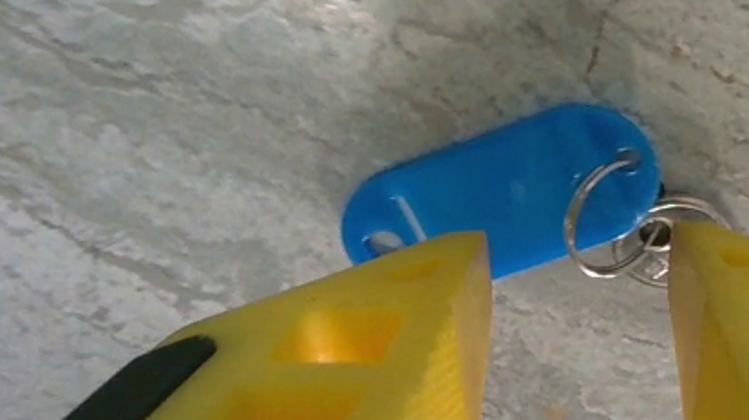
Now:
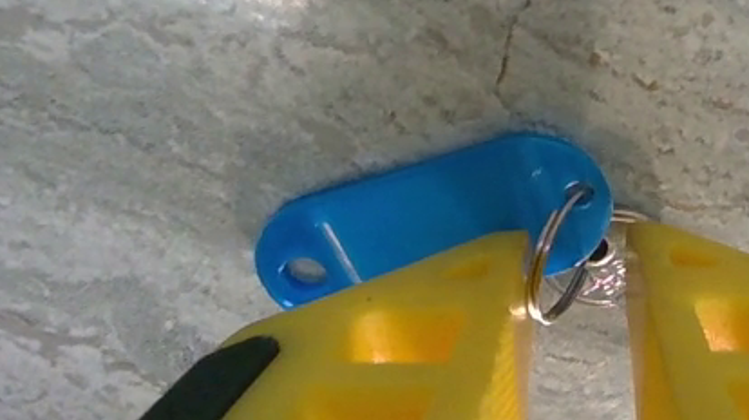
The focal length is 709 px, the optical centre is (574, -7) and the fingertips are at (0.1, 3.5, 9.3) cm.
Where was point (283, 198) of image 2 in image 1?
[377, 172]
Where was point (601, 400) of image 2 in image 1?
[673, 385]
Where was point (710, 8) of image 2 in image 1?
out of view
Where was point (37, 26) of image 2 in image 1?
[196, 10]
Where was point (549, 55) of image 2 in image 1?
[635, 47]
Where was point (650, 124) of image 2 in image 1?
[726, 114]
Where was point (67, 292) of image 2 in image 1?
[202, 251]
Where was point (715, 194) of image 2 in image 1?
out of view
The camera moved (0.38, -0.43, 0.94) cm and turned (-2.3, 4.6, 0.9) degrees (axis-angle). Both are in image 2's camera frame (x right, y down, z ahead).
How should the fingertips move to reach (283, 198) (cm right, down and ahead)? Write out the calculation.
Match in image 1: (377, 172)
Lens distortion: small
Corrected for the turn = (377, 172) rotated by (2.3, -4.6, -0.9) degrees = (319, 150)
Parallax in y = 150 - 198 = -48 px
Pixels from centre = 150 - (-7) = 157 px
Depth = (focal length * move down - pixels from centre * move ahead) / parallax = (709 * (-0.43) - 157 * 0.94) / (-48) = (-304.87 - 147.58) / (-48) = -452.45 / (-48) = 9.4 cm
Right of the camera = (x - centre x) * depth / focal length = (283 - 574) * 9.4 / 709 = -3.9 cm
Down from the camera = (y - centre y) * depth / focal length = (198 - (-7)) * 9.4 / 709 = 2.7 cm
From the fingertips = (right, down, depth) - fingertips = (-3.9, 2.7, 9.4) - (0.1, 3.5, 9.3) = (-4.0, -0.8, 0.1) cm
Between the fingers? maybe
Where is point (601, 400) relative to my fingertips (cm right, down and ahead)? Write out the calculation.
Match in image 1: (673, 385)
Lens distortion: small
Corrected for the turn = (673, 385) rotated by (2.3, -4.6, -0.9) degrees = (620, 345)
Parallax in y = 345 - 400 = -55 px
Pixels from centre = 345 - (-7) = 352 px
Depth = (focal length * move down - pixels from centre * move ahead) / parallax = (709 * (-0.43) - 352 * 0.94) / (-55) = (-304.87 - 330.88) / (-55) = -635.75 / (-55) = 11.6 cm
Right of the camera = (x - centre x) * depth / focal length = (601 - 574) * 11.6 / 709 = 0.4 cm
Down from the camera = (y - centre y) * depth / focal length = (400 - (-7)) * 11.6 / 709 = 6.7 cm
From the fingertips = (right, down, depth) - fingertips = (0.4, 6.7, 11.6) - (0.1, 3.5, 9.3) = (0.3, 3.2, 2.3) cm
Between the fingers? no
